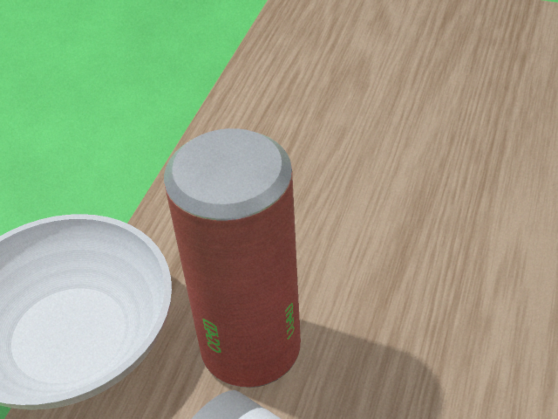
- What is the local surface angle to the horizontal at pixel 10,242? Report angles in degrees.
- 76 deg
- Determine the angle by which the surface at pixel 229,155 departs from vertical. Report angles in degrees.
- 90 deg
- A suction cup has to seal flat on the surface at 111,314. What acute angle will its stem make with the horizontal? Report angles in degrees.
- 90 deg
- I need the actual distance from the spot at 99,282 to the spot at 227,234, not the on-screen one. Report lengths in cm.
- 16 cm
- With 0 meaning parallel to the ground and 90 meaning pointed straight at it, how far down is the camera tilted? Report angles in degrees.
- 46 deg
